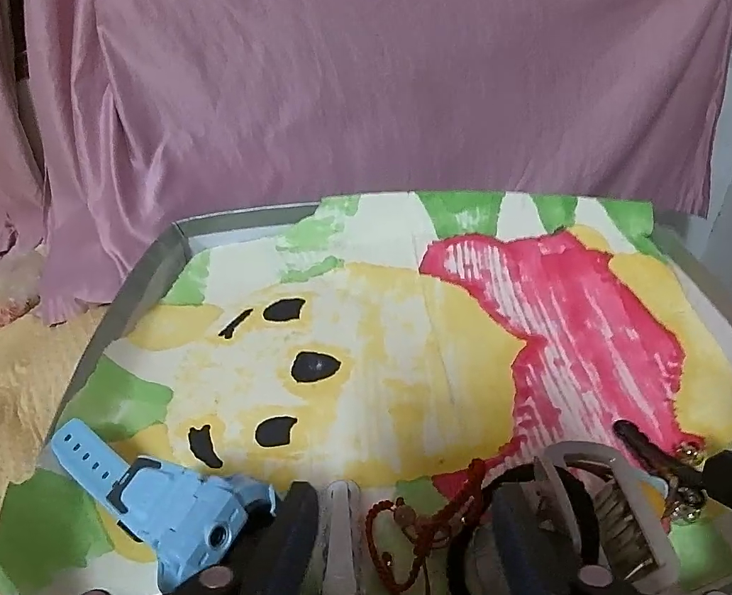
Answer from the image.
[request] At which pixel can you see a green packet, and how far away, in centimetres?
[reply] There isn't a green packet in this view.
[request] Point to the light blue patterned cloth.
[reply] I can't see the light blue patterned cloth here.
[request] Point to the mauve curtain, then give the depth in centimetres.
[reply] (342, 45), 72.4 cm
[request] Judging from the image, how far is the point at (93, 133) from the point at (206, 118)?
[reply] 22.2 cm
